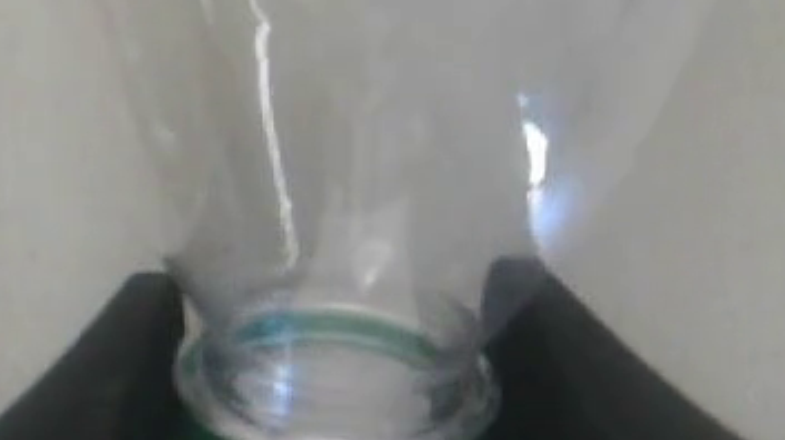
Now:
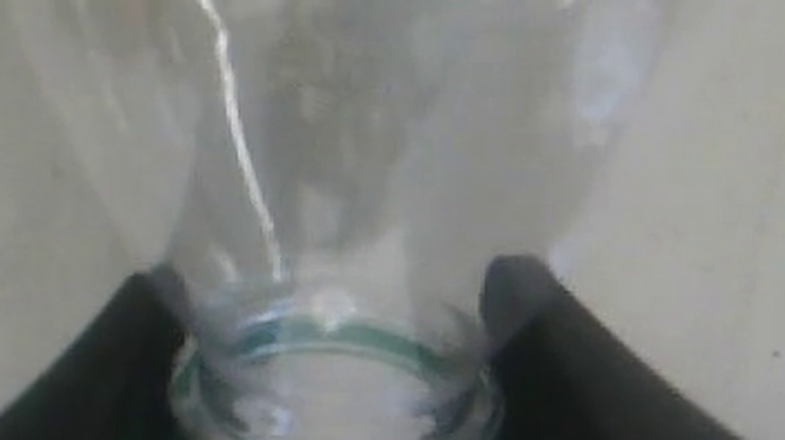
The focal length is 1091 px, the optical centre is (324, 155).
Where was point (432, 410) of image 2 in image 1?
moved
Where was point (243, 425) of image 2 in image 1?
moved
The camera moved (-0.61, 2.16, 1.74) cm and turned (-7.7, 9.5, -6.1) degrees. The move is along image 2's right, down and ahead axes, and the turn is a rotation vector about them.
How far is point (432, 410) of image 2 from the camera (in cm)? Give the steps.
Match in image 1: it moved, so can't triangulate
Depth by eye ≈ 10.8 cm
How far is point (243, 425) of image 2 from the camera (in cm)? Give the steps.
Match in image 1: it moved, so can't triangulate
Depth by eye ≈ 10.6 cm
